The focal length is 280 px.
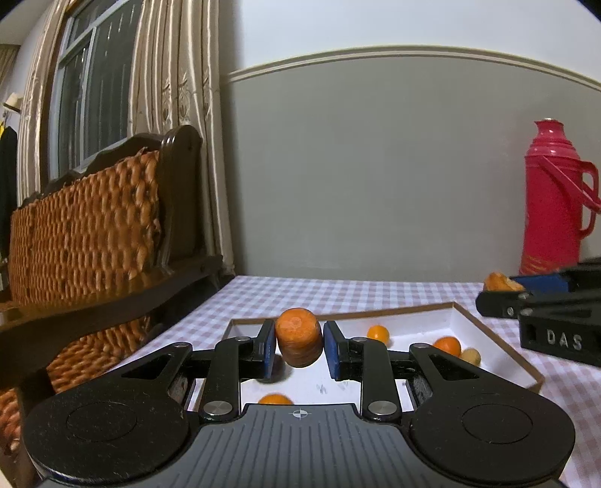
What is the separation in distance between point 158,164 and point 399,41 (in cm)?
67.1

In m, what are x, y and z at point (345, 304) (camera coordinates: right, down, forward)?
(0.084, 0.086, 0.513)

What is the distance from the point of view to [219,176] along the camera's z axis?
676 millimetres

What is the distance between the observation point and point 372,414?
0.193 ft

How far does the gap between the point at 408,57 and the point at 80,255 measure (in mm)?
1056

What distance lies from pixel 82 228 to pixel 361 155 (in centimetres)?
83.2

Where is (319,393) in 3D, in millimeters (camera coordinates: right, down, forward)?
(21, 148, 282)

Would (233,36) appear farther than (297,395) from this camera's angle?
Yes

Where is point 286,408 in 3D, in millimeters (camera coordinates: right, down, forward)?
(-3, 37, 61)

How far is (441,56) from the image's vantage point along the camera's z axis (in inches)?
18.79

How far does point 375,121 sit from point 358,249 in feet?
1.01

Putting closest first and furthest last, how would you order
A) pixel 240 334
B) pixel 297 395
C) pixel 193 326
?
pixel 297 395, pixel 240 334, pixel 193 326

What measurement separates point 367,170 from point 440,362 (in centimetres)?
58.9

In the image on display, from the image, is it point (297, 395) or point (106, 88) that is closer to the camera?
point (297, 395)

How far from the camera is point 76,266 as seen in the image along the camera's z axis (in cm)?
67.7

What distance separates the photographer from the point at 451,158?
542 millimetres

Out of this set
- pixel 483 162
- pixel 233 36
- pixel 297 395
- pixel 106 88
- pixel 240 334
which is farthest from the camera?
pixel 106 88

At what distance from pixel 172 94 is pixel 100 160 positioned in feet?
1.15

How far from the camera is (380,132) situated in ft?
1.90

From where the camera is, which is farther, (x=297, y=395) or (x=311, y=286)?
(x=311, y=286)

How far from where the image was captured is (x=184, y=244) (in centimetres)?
63.5

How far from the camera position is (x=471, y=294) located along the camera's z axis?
49.5 centimetres

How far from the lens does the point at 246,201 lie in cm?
72.5
